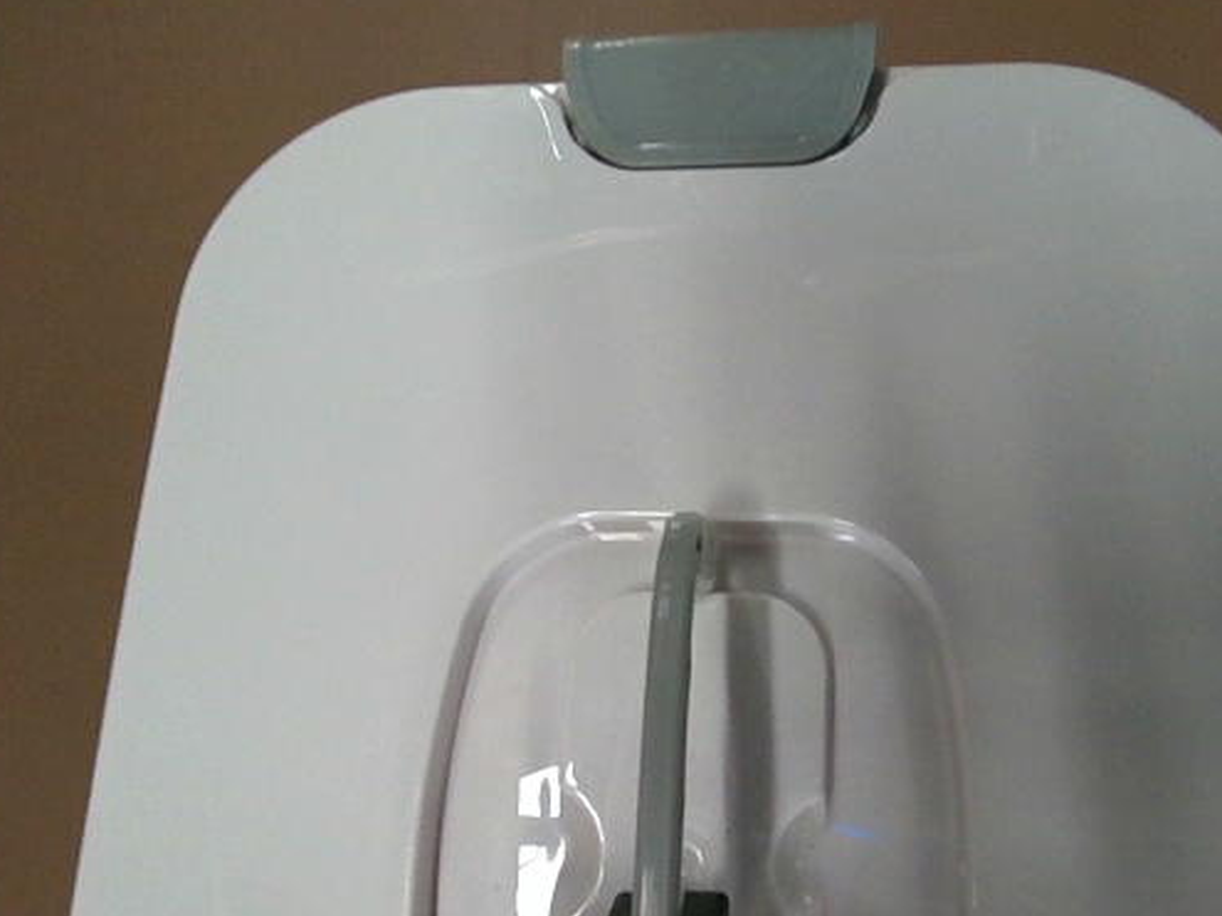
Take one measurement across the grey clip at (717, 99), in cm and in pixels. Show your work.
Actual size ≈ 7.7 cm
Endpoints: (571, 108), (869, 91)
Apparent size = √((869 − 571)² + (108 − 91)²) = 298 px
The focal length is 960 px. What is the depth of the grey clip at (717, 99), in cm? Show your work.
Depth = focal length × actual size / apparent size = 960 × 7.7 / 298 = 24.8 cm
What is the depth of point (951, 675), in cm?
21.1
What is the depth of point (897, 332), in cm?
23.2
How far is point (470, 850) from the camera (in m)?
0.212
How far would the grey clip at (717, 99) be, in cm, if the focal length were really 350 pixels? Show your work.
Depth = focal length × actual size / apparent size = 350 × 7.7 / 298 = 9.0 cm
